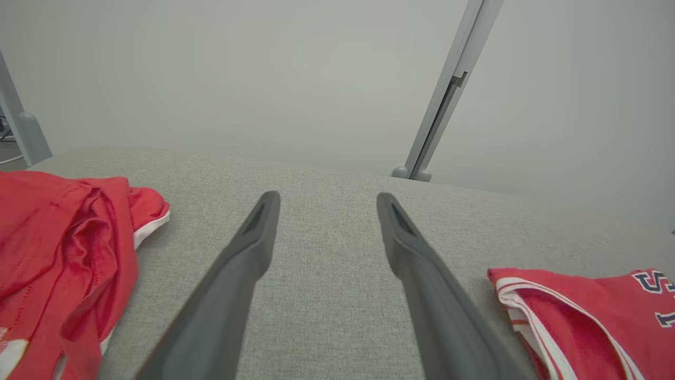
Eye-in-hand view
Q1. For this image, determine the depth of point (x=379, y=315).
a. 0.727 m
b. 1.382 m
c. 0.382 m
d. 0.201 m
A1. d.

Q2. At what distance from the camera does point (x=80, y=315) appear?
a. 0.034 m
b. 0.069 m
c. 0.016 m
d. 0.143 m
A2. d.

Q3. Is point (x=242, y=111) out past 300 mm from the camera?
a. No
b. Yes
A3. b.

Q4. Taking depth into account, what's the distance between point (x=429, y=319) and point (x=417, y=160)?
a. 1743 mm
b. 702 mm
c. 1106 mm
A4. b.

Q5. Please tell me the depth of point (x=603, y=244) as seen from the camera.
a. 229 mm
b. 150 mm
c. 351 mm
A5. c.

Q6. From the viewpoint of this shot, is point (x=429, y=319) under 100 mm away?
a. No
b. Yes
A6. b.

